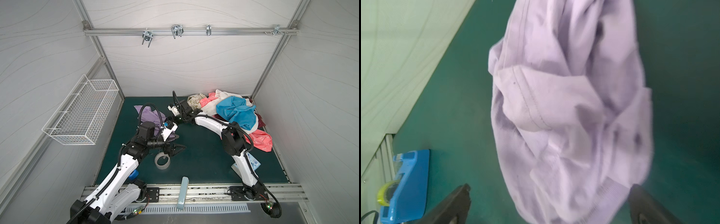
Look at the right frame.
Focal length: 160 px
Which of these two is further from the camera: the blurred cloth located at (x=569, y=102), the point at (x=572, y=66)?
point at (x=572, y=66)
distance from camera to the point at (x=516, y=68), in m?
0.153
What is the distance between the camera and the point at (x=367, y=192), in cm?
48.6
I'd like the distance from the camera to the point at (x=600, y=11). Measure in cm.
16.7
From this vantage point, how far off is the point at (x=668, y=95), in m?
0.158
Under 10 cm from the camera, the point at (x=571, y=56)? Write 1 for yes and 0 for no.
0
